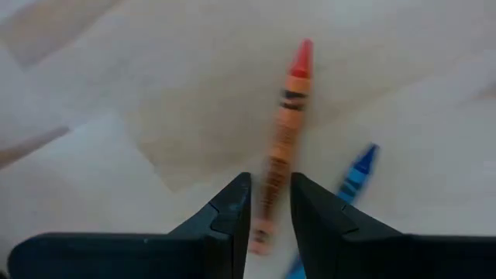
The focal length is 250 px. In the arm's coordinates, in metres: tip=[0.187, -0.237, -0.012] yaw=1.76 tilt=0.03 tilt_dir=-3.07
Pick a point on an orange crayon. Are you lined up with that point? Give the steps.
Orange crayon: at (286, 133)
Where the gripper would land: (272, 184)
Error right in the picture ≈ 0.005 m
Error up in the picture ≈ 0.023 m
Picture right, in the arm's axes = (cos(yaw), sin(yaw)) = (cos(1.76), sin(1.76)) = (-0.188, 0.982)
Picture up, in the arm's axes = (-sin(yaw), cos(yaw)) = (-0.982, -0.188)
Move = error right × picture right + error up × picture up = 0.005 × (-0.188, 0.982) + 0.023 × (-0.982, -0.188) = (-0.024, 0.001) m
Goal = tip + move = (0.187, -0.237) + (-0.024, 0.001) = (0.163, -0.236) m
Length of the move = √((-0.024)² + 0.001²) = 0.024 m
Lined up (within 0.02 m)? 0.024 ≥ 0.02, so no
